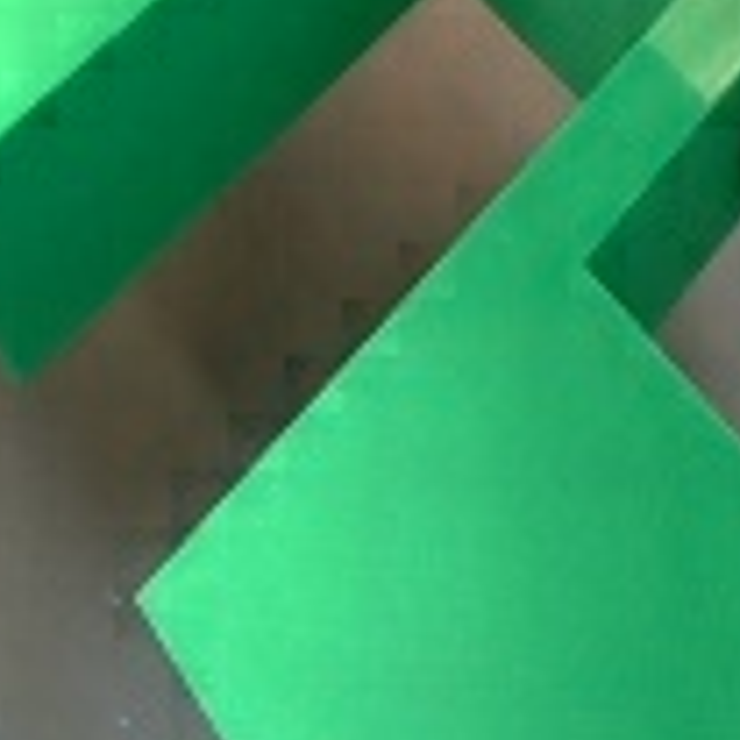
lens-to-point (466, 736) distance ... 98mm.
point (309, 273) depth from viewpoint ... 197mm.
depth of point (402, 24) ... 213mm.
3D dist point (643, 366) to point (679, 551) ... 14mm.
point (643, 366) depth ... 108mm.
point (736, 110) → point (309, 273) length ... 92mm.
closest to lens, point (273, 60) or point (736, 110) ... Point (736, 110).
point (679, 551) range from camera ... 101mm.
